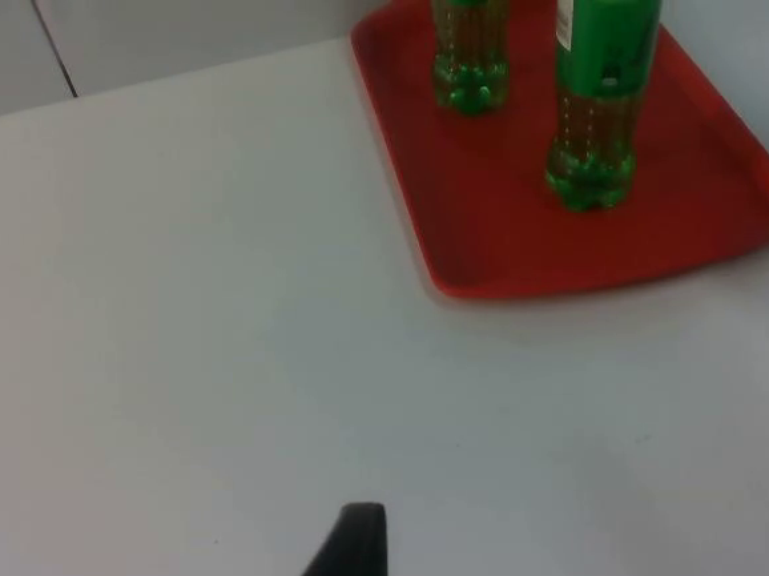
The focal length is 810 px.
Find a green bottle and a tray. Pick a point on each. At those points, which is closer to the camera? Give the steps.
Green bottle: at (606, 36), depth: about 46.5 cm
Tray: at (712, 198), depth: about 57.1 cm
Compare the depths: 46.5 < 57.1
Answer: green bottle
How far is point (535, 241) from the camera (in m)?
0.557
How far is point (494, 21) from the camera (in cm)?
60.4
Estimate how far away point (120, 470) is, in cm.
46.5
